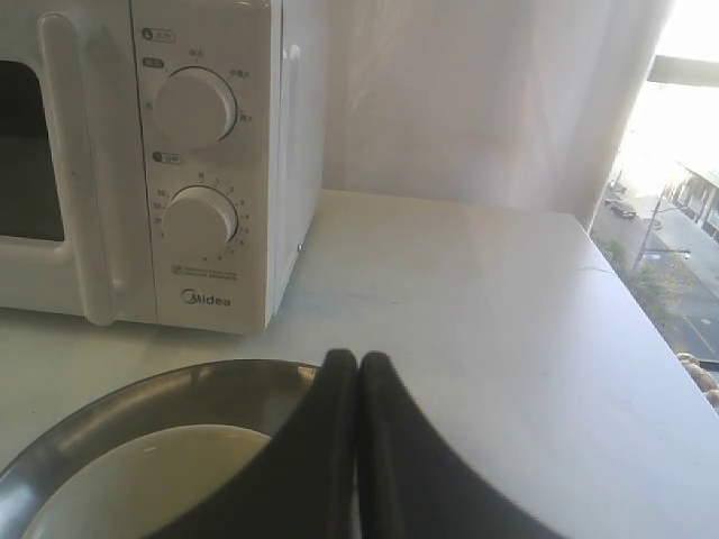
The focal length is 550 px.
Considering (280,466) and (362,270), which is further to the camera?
(362,270)

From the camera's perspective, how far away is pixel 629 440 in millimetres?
357

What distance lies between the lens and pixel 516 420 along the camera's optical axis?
366 millimetres

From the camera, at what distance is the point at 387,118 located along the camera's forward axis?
0.673 metres

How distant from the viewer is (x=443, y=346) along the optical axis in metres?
0.433

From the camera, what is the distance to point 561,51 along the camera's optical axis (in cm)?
62.2

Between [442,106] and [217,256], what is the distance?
1.299 feet

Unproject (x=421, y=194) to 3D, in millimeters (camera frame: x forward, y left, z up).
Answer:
(717, -83, 66)

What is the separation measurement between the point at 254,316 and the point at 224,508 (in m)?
0.326

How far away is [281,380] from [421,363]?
115 millimetres

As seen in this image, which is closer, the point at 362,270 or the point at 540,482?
the point at 540,482

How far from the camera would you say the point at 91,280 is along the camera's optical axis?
365mm

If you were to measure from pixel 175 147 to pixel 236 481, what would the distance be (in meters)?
0.282

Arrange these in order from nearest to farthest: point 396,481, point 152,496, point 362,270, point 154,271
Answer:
point 396,481 → point 152,496 → point 154,271 → point 362,270

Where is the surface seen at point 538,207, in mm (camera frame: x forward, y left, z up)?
(712, -232, 49)

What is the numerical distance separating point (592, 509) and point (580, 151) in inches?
18.51

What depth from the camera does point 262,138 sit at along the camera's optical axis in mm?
321

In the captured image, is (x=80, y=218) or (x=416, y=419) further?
(x=80, y=218)

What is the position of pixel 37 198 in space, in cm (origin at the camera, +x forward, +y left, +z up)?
(36.0, 20.6, 3.0)

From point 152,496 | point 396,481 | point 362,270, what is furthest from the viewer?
point 362,270

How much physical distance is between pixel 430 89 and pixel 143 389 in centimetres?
46.8

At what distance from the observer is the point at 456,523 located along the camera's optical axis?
61 mm

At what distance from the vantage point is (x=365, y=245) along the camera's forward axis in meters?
0.587
